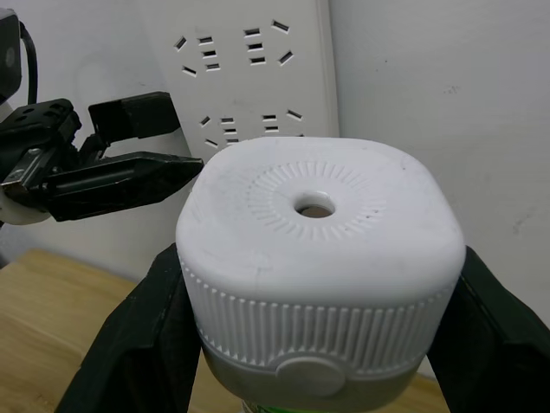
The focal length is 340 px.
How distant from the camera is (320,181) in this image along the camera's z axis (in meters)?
0.079

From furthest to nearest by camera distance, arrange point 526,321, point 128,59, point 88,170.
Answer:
point 128,59, point 88,170, point 526,321

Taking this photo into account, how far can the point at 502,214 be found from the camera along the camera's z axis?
0.607 ft

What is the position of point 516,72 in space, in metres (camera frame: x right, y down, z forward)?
(0.105, -0.059, 0.144)

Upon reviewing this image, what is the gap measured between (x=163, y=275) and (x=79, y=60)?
25.2cm

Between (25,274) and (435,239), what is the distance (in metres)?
0.582

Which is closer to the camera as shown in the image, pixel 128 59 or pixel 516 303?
pixel 516 303

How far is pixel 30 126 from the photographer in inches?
6.27

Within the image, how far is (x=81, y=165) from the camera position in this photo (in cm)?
18.1

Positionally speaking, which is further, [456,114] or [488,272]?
[456,114]

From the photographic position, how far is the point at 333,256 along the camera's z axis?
0.059m

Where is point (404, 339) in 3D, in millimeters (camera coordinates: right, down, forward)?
(24, 25, 62)

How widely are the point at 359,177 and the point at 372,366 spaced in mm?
40

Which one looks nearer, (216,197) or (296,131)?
(216,197)

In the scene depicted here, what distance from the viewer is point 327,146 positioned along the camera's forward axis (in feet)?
0.293

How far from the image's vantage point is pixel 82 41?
0.793ft

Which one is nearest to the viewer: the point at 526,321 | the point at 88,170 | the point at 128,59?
the point at 526,321

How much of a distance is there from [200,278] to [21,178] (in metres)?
0.133

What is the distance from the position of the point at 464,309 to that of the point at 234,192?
54 mm

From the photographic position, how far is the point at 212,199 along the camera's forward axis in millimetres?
72

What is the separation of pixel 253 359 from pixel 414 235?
39mm

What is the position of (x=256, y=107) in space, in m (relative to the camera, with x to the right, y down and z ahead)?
(-0.009, -0.052, 0.177)

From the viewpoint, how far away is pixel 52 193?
0.506 ft
